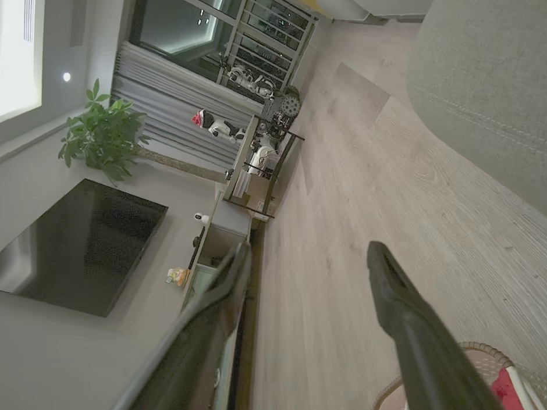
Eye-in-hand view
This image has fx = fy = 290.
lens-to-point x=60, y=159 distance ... 9.8 ft
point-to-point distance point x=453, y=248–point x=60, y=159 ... 11.3 ft
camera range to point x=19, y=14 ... 8.9 ft
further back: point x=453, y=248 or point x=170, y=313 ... Point x=170, y=313
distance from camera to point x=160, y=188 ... 10.0 ft
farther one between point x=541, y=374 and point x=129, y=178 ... Point x=129, y=178
